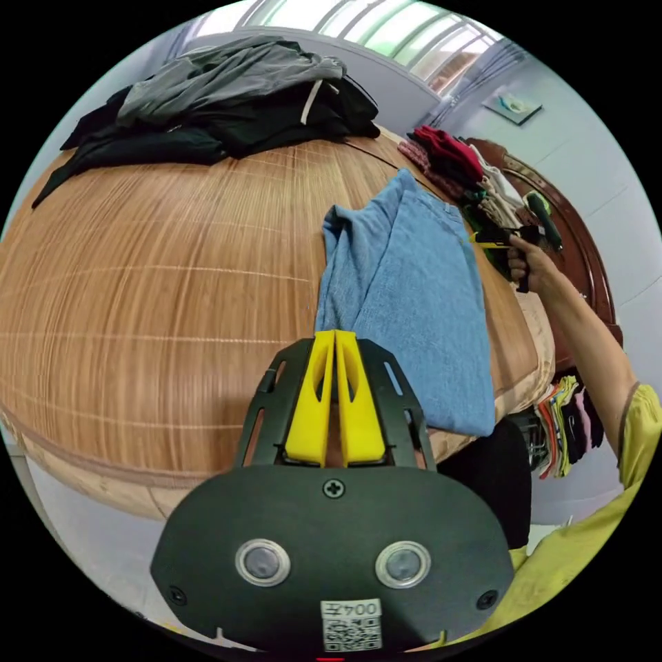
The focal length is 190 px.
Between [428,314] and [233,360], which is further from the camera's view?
[428,314]

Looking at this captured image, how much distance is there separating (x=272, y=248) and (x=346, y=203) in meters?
0.211

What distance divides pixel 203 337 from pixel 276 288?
0.094 meters

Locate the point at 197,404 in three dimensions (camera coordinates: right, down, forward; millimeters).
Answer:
(-116, 58, 138)

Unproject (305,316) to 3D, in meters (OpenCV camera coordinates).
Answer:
(-0.029, -0.024, 0.213)

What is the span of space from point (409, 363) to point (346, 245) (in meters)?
0.182

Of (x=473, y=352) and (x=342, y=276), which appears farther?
(x=473, y=352)

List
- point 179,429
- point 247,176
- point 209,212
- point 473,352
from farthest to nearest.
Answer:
point 473,352 > point 247,176 > point 209,212 > point 179,429

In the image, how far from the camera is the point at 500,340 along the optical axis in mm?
445

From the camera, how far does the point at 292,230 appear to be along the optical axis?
0.248 meters

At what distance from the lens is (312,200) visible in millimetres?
292

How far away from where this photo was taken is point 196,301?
165mm

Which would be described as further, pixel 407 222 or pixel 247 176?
pixel 407 222

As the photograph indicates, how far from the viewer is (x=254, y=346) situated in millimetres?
178

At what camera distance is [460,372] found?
268 mm

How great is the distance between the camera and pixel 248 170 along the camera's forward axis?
0.845ft

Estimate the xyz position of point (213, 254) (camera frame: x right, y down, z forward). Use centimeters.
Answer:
(-13.6, -9.6, 18.7)

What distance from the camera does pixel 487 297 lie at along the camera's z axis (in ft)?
1.627

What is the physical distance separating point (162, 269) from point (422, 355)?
1.084 ft

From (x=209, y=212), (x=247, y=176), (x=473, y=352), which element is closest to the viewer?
(x=209, y=212)

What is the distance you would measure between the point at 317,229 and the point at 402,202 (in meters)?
0.268

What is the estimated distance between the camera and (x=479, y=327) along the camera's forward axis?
1.163 feet

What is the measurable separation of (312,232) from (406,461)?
0.293m
